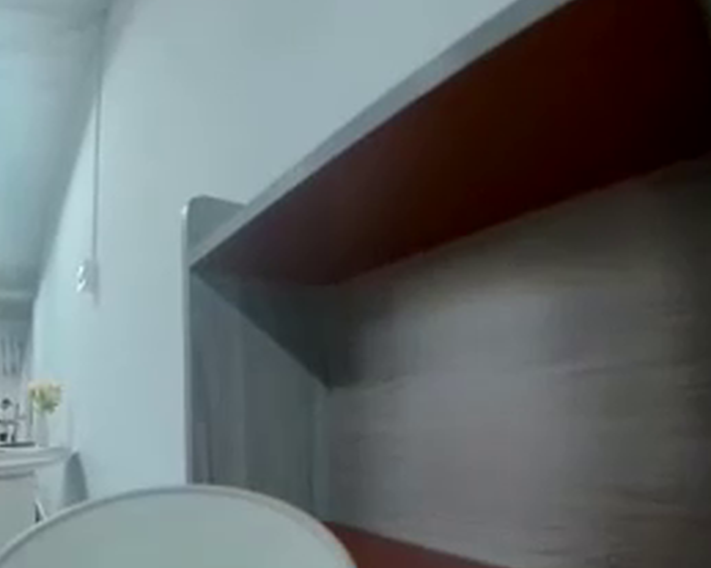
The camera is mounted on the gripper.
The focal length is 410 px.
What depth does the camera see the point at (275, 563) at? I'd say 8.2cm.
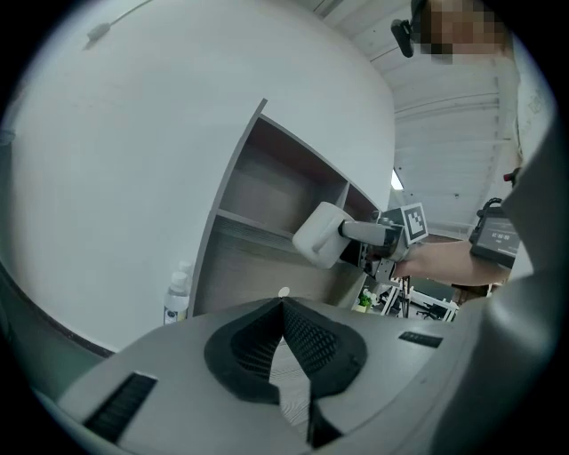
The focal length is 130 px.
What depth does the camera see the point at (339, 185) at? I'd say 40.7cm.
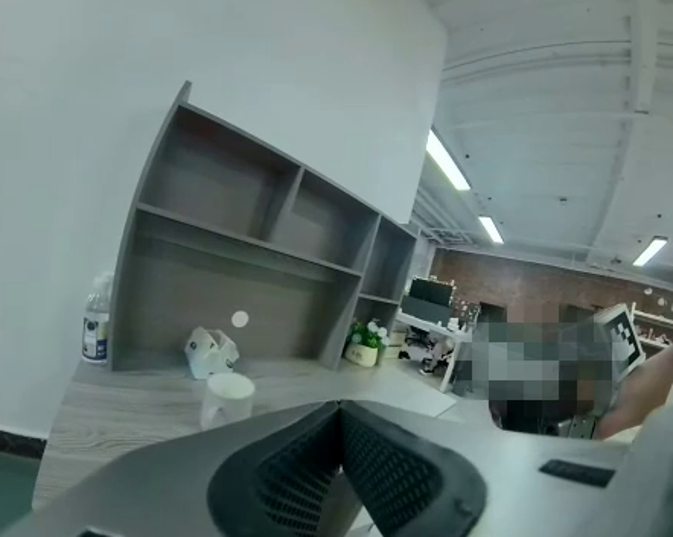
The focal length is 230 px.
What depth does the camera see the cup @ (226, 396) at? I'd say 31.0cm.
